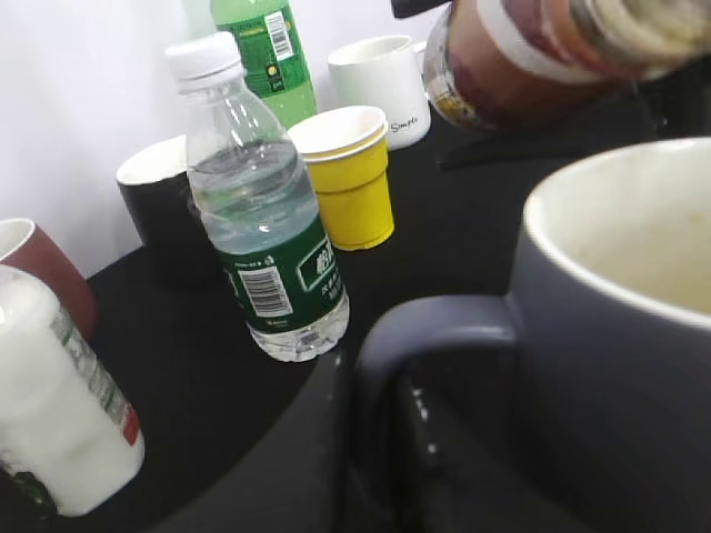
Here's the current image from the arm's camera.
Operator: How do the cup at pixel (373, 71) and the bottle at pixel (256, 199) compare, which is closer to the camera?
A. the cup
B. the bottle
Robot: B
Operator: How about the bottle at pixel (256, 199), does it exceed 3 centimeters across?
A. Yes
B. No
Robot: A
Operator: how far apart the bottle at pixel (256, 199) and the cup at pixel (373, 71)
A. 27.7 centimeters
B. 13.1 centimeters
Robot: A
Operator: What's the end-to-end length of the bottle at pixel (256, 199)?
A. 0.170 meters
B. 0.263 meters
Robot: A
